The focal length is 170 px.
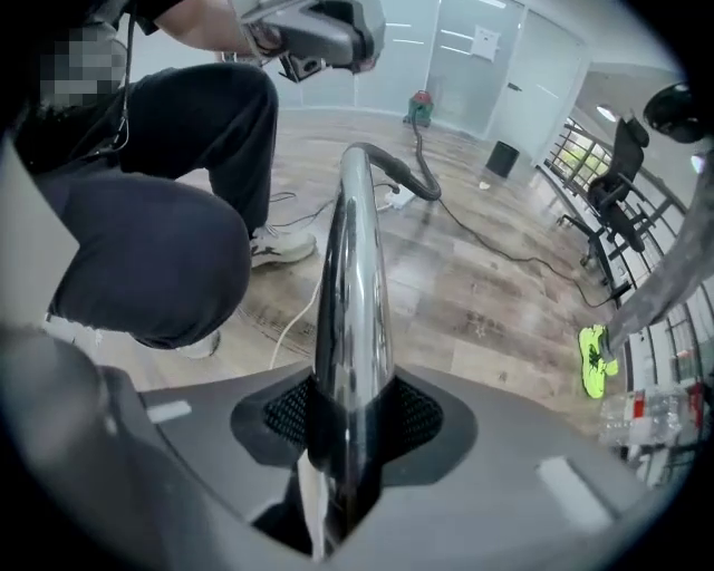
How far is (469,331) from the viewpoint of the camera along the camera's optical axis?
1.361 ft

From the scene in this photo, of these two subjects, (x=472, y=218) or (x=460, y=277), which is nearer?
(x=460, y=277)

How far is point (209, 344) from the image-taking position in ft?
1.19

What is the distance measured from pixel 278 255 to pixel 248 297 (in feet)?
0.51

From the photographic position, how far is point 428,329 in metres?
0.42

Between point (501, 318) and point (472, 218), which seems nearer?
point (501, 318)

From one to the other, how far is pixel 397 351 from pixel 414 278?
225mm

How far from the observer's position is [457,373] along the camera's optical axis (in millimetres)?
362

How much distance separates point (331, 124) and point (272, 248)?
1.87m

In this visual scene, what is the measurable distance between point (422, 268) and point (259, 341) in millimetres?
519

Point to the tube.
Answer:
(351, 279)

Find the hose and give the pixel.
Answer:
(416, 184)

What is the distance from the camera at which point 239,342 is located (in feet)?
1.25

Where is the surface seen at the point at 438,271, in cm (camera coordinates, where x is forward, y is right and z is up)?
(51.2, 26.2, 2.8)

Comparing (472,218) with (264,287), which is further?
(472,218)

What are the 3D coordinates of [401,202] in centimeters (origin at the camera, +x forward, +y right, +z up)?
(65.8, 18.2, 32.8)

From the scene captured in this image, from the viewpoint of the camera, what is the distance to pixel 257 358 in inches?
14.38

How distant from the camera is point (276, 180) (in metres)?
0.78

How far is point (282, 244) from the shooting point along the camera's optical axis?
456 millimetres
